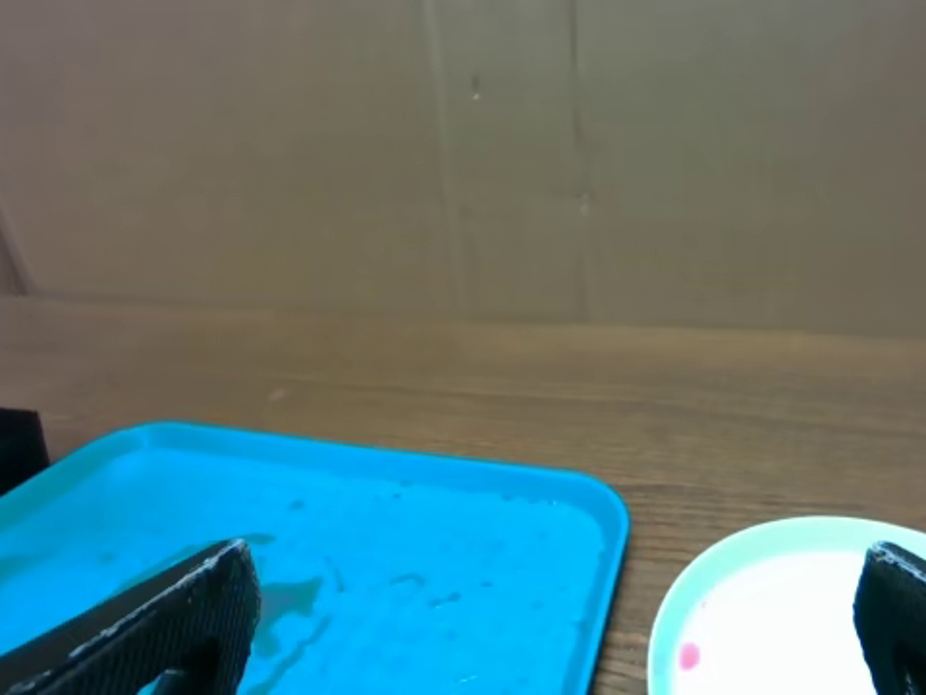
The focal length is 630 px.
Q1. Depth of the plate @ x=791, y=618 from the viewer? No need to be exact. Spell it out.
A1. three hundred millimetres

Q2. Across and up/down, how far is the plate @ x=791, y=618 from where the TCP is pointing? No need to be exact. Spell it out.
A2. right by one hundred fourteen millimetres, down by one hundred seventy-four millimetres

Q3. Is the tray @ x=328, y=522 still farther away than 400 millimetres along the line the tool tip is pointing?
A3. no

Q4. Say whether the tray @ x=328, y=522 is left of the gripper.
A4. yes

